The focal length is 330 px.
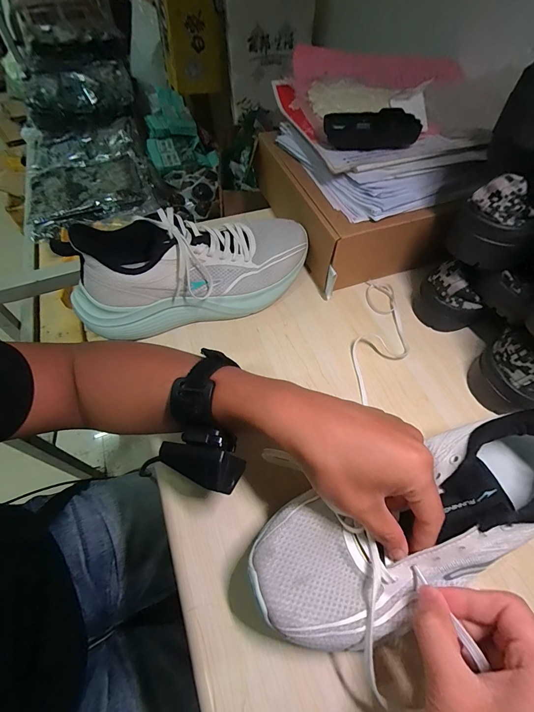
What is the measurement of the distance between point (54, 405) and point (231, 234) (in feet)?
0.837

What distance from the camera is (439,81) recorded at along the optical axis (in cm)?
49.8

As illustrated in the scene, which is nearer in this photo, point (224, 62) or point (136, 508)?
point (136, 508)

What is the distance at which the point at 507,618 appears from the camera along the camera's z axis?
0.592 ft

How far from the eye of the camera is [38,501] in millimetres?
493

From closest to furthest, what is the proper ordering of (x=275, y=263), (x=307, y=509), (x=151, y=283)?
(x=307, y=509) → (x=151, y=283) → (x=275, y=263)

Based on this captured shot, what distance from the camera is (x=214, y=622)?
0.810 ft

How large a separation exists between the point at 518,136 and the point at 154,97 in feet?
5.197

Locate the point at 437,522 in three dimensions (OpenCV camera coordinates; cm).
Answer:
(10.8, 10.6, 20.7)

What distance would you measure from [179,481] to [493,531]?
0.795ft

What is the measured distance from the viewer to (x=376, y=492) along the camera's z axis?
20.5cm

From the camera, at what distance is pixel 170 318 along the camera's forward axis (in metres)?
0.378

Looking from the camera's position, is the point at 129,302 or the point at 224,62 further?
the point at 224,62

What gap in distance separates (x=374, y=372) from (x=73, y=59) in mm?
1866

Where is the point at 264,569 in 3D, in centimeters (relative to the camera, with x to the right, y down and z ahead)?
(-0.1, 14.3, 21.7)

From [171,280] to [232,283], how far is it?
0.070 m

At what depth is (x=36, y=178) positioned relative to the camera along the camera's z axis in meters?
1.086

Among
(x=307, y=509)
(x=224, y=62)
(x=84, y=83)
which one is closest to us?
(x=307, y=509)

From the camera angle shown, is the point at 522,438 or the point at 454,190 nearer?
the point at 522,438

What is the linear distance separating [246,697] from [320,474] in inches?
6.68

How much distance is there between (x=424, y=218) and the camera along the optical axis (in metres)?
0.385

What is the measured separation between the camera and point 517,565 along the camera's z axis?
27.3 centimetres

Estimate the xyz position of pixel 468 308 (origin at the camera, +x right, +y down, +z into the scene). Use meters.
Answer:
(0.225, -0.054, 0.363)
